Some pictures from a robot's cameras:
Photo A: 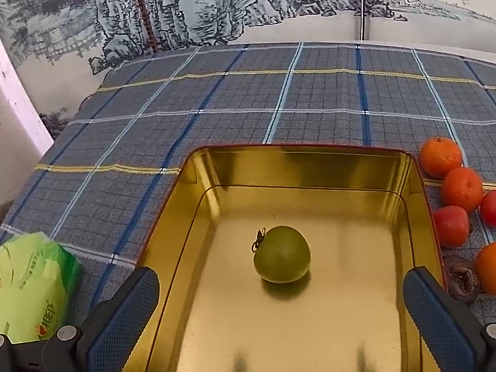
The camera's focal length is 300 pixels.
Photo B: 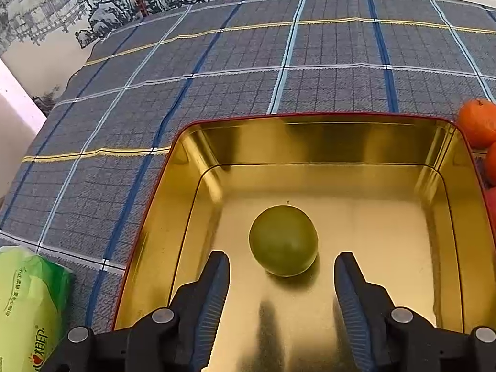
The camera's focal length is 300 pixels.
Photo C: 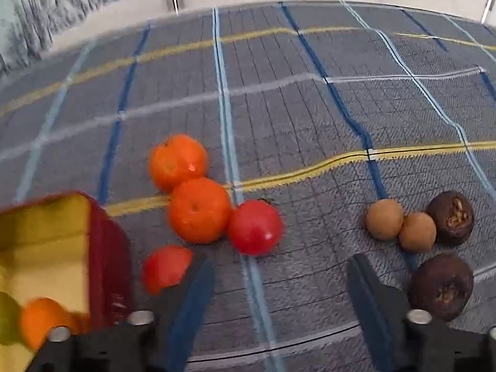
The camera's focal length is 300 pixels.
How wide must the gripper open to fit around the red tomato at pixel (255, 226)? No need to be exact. roughly 3 cm
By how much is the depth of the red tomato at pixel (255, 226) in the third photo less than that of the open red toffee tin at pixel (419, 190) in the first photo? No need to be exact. 4 cm
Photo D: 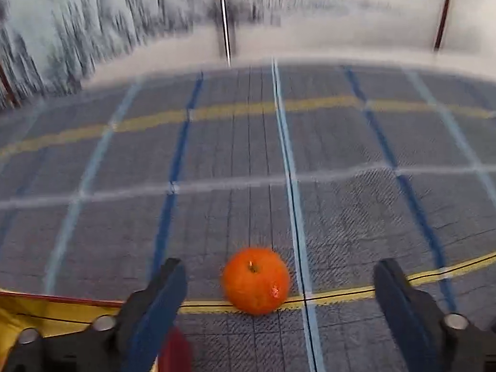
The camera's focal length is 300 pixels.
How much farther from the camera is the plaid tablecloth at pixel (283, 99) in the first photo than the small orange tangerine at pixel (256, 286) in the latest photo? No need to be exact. 19 cm
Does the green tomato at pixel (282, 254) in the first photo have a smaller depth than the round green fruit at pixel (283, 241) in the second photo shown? no
